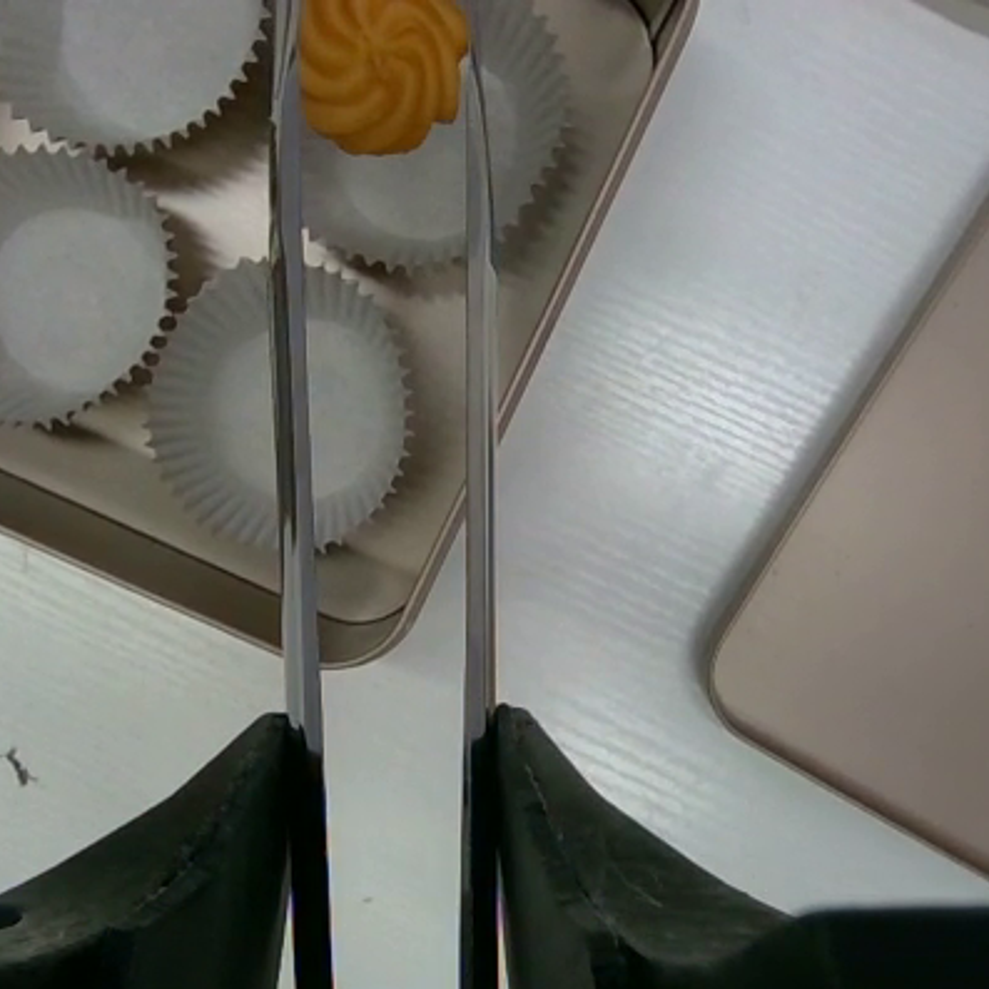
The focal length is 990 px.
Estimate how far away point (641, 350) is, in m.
0.270
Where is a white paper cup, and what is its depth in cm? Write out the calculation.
Location: (36, 287)
Edges: (36, 153), (36, 424)
Apparent size = 424 - 153 = 271 px
True size ≈ 6.7 cm
Distance from the camera = focal length · true size / apparent size = 990 · 6.7 / 271 = 24.5 cm
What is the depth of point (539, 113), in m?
0.240
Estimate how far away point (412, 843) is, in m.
0.303
